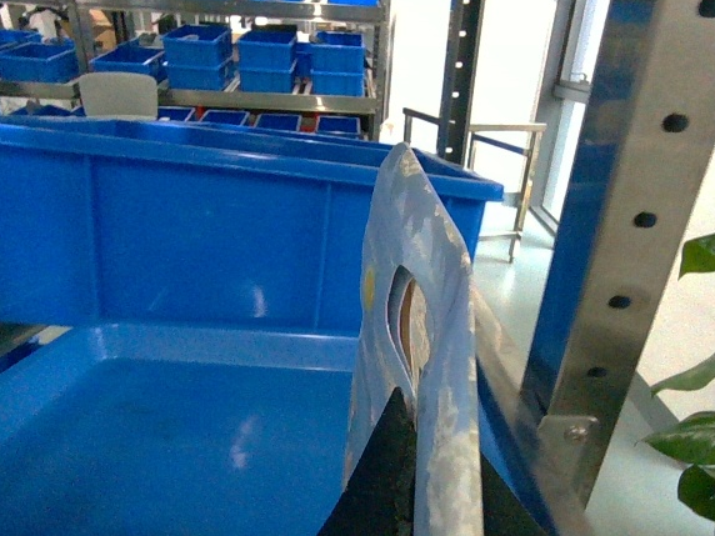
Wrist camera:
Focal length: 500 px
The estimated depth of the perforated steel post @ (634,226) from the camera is 0.24 meters.
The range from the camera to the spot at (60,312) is 0.42 meters.
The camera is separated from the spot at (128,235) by 0.39 meters.
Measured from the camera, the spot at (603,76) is 0.25 meters away.
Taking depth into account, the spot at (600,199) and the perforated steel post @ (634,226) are 0.02 meters apart.
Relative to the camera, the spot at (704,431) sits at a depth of 0.87 meters.
